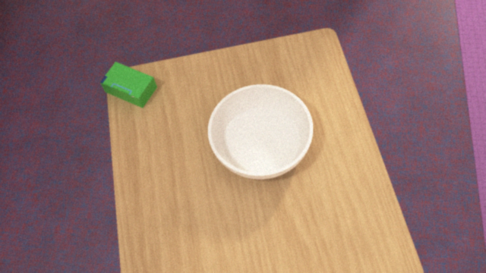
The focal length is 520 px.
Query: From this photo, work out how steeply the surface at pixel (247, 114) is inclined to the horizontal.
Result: about 1°
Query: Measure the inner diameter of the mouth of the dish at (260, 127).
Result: about 12 centimeters
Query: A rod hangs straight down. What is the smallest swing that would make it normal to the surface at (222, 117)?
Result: about 67°
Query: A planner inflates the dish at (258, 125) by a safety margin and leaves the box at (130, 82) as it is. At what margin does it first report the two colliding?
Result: about 10 centimeters
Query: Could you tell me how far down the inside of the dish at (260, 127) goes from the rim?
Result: about 3 centimeters
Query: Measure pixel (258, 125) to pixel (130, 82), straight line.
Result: about 18 centimeters
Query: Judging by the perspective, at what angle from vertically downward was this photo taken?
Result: about 29°
